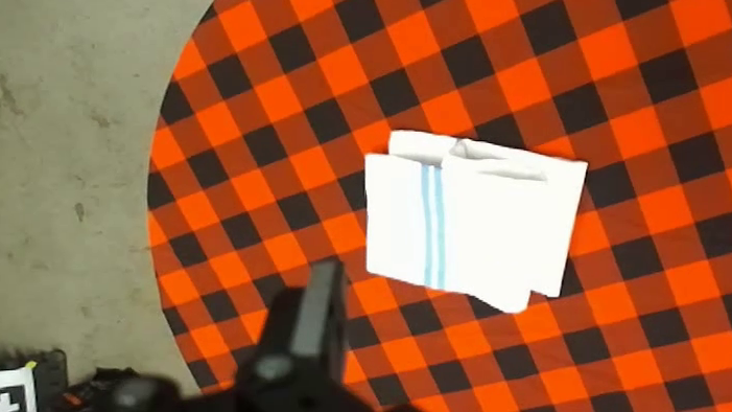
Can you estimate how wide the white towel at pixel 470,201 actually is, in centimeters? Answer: 20.8 centimeters
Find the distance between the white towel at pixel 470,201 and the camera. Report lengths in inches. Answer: 29.0 inches from the camera.
